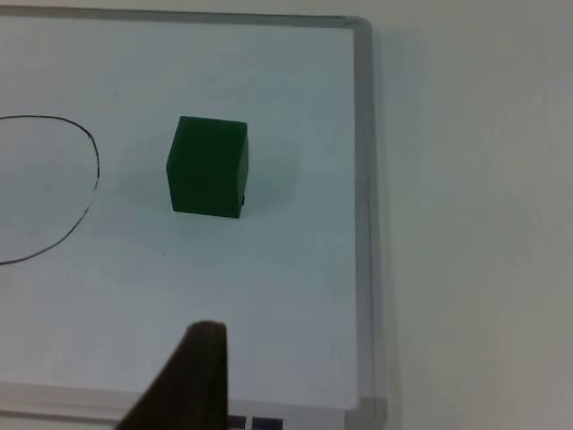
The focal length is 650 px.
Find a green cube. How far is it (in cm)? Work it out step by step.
Position in the image: (206, 167)
Edge pixels: (202, 213), (212, 119)
Apparent size = √((212 − 202)² + (213 − 119)²) = 95 px
True size ≈ 6.7 cm
Distance from the camera = focal length × true size ÷ apparent size = 650 × 6.7 ÷ 95 = 45.8 cm
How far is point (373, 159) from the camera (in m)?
0.505
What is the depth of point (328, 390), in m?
0.387
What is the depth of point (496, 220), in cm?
46.7
